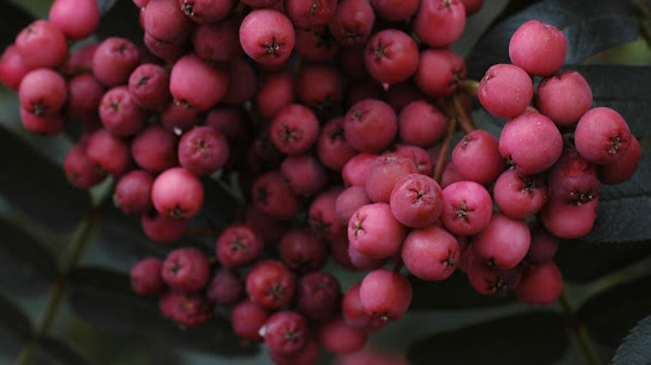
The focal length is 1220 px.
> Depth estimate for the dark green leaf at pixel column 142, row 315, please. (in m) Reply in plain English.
The depth of the dark green leaf at pixel column 142, row 315 is 0.232 metres.
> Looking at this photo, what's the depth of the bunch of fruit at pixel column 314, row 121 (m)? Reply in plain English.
Relative to the camera, the bunch of fruit at pixel column 314, row 121 sits at a depth of 0.183 metres.
